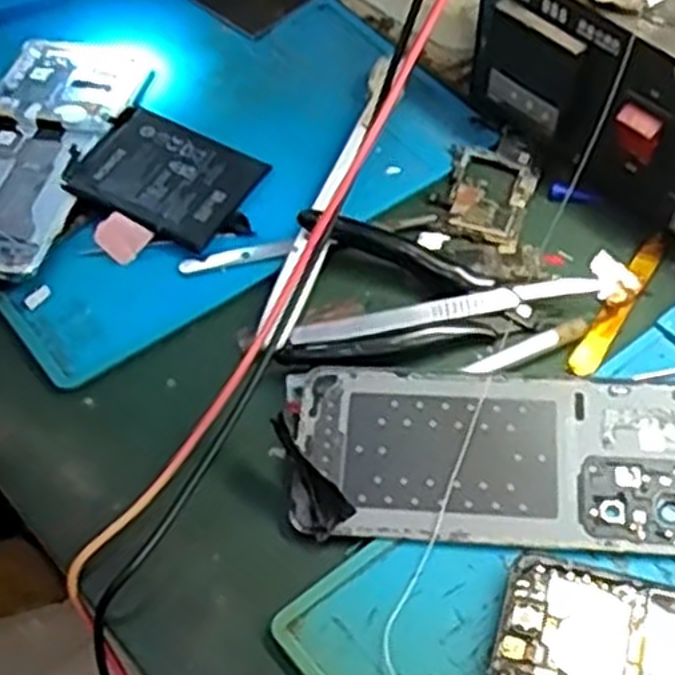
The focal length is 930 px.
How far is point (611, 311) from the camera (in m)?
0.398
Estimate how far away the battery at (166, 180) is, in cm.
44.2
